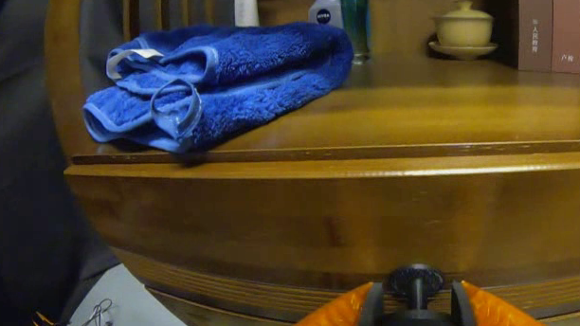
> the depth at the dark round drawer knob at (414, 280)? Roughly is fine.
approximately 12 cm
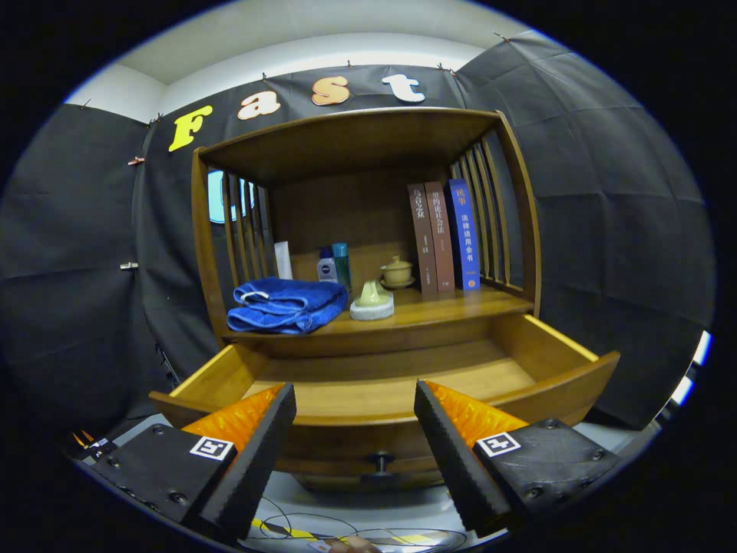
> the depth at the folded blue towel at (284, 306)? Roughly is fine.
approximately 40 cm
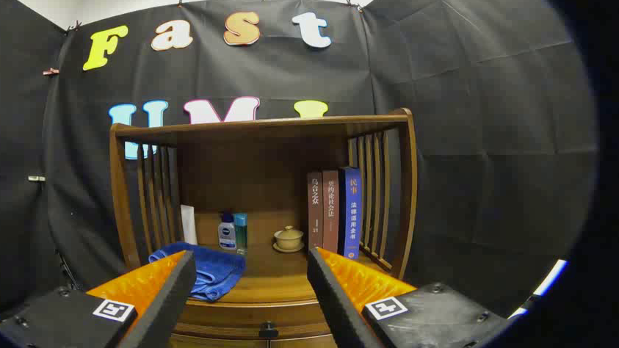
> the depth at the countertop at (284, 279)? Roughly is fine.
approximately 50 cm
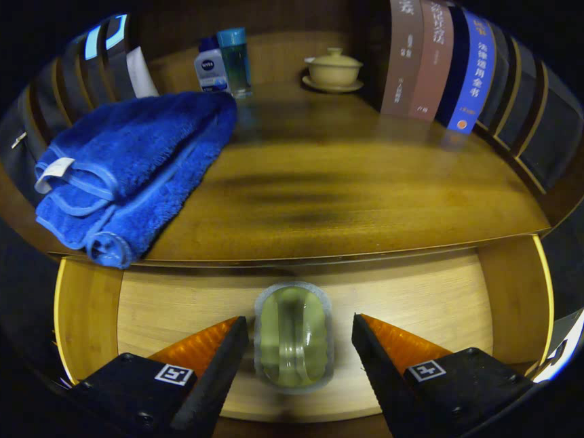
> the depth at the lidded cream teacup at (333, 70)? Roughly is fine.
approximately 22 cm
